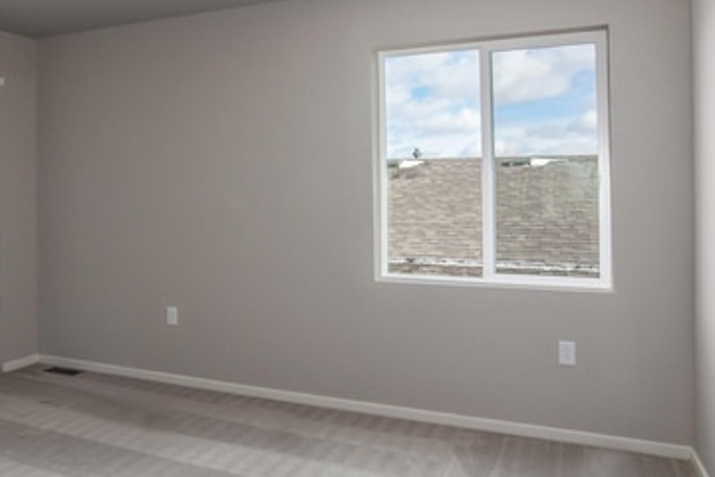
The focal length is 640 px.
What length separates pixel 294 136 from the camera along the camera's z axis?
396cm

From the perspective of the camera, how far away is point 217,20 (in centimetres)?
412

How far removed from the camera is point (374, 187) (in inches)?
150

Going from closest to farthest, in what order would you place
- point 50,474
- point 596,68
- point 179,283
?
point 50,474, point 596,68, point 179,283

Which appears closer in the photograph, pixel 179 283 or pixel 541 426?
pixel 541 426

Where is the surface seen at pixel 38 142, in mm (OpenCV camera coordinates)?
(-2475, -748, 4664)

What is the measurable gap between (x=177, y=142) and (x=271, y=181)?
780 mm

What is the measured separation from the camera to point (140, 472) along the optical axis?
290cm

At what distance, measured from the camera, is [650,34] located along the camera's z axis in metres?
3.32

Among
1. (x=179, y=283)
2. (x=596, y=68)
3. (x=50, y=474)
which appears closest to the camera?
(x=50, y=474)

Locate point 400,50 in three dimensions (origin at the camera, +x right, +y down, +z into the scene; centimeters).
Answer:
(23, -110, 380)

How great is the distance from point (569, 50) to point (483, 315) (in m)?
1.47

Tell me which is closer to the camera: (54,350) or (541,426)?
(541,426)

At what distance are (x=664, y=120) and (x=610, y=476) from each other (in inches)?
66.9

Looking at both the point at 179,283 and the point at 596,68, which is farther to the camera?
the point at 179,283

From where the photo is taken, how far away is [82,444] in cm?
319

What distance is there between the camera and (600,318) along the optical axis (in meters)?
3.46

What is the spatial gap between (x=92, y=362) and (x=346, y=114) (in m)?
2.66

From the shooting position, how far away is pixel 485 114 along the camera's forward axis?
12.0 feet

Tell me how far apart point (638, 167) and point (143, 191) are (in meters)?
3.06

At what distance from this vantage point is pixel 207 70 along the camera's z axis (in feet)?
13.6

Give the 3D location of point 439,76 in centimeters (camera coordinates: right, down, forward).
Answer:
(45, -93, 378)

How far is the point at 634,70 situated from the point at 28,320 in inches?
172
